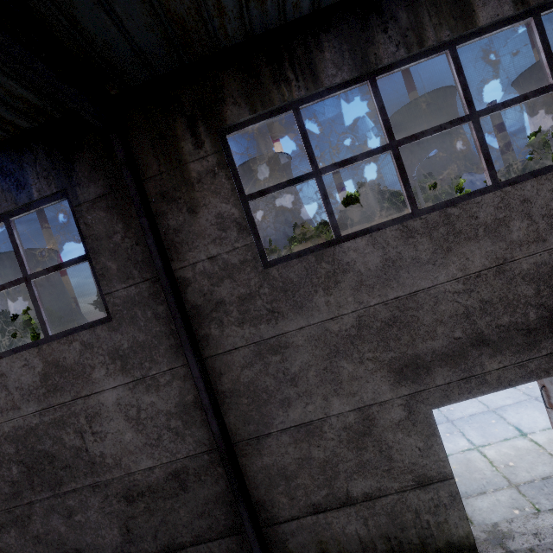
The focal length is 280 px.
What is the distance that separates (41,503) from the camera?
14.3 ft

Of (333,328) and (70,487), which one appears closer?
(333,328)

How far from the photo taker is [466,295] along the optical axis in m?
3.76

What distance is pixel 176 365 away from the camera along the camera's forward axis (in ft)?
13.5

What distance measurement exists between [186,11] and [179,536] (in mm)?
7159

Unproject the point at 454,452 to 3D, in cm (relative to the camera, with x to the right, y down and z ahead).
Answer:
(376, 372, 586)

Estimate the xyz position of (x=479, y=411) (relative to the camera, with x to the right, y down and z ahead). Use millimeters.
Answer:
(4968, 3301, 6750)

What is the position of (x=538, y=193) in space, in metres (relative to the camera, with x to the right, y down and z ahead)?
(3.45, -1.10, 3.63)

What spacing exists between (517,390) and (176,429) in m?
8.20

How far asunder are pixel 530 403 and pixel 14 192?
1103 cm

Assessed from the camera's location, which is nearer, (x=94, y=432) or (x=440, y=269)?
(x=440, y=269)

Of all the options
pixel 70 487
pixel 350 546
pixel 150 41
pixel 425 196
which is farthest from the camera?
pixel 425 196

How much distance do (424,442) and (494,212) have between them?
330 cm

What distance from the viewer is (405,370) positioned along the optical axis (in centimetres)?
386

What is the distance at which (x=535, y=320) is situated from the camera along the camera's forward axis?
370 centimetres

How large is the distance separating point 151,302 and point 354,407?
331 centimetres

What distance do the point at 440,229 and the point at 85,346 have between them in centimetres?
540

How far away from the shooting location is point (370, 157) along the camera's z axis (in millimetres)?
3844

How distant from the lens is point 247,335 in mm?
4004

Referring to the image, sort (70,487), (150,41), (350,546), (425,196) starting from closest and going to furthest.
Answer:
(150,41) < (350,546) < (70,487) < (425,196)

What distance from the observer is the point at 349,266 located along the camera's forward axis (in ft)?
12.6

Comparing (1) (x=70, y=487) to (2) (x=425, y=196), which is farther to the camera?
(2) (x=425, y=196)

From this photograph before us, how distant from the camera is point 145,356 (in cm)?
413
